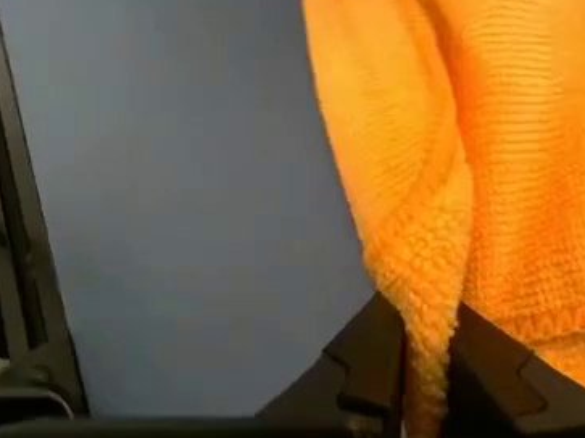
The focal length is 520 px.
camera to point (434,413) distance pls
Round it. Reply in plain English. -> From the viewpoint of this photo, point (434,413) is 8 centimeters away.
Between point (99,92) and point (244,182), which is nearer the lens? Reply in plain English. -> For point (244,182) versus point (99,92), closer to the camera is point (244,182).
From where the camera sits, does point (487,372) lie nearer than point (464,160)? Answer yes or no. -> yes
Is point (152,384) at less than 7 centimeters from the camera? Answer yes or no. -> no
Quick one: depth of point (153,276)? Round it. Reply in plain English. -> In this image, the depth of point (153,276) is roughly 13 centimeters.
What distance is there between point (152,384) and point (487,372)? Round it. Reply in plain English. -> A string stretched from point (152,384) to point (487,372) would measure 8 centimeters.
